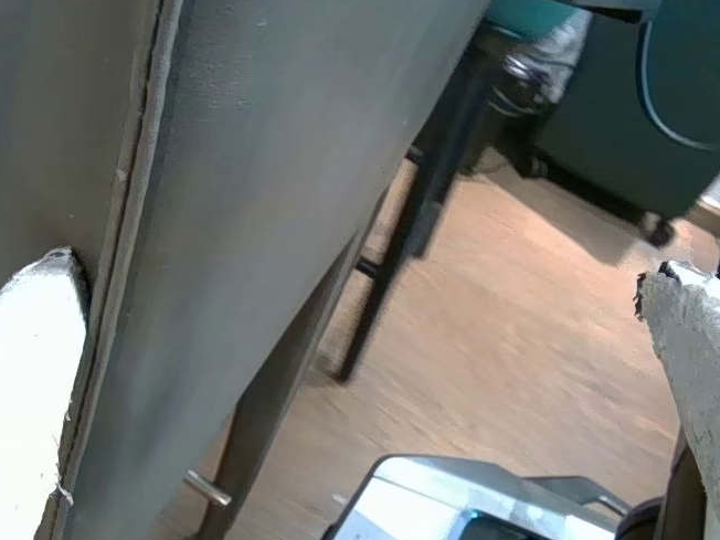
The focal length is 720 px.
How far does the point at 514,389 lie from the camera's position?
1274 millimetres

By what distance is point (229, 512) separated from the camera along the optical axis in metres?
0.80

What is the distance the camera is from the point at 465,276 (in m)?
1.43

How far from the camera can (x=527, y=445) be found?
1.20 metres

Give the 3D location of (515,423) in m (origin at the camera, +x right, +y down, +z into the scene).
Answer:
(0.260, 0.260, 1.218)

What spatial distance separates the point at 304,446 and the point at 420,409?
229 mm

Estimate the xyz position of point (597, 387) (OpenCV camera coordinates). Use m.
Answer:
(0.451, 0.225, 1.390)

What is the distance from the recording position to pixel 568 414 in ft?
4.25

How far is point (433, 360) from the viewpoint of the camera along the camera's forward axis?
123.0 centimetres

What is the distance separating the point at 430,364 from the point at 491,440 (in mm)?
159

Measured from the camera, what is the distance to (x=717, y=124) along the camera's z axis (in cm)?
154.7

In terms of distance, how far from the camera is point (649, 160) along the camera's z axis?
5.410ft

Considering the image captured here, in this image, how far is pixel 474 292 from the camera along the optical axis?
1.41 meters

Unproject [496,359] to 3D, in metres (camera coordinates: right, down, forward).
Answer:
(0.243, 0.163, 1.307)
